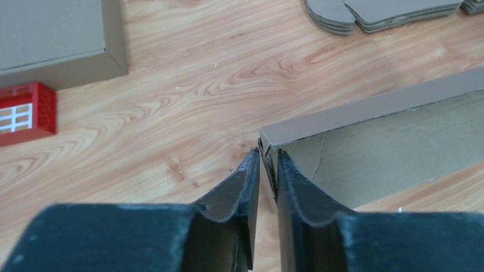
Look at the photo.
Q: What forward advance puts the fingertips level with the box near (61, 30)?
A: 22.2 cm
Q: Give the horizontal offset in the image from the fingertips to the box near (61, 30).
A: left 26.3 cm
Q: From the wrist camera, does the red block show up left or right of the gripper?
A: left
Q: Left of the end effector or right of it, where's the cardboard near (372, 146)?
A: right
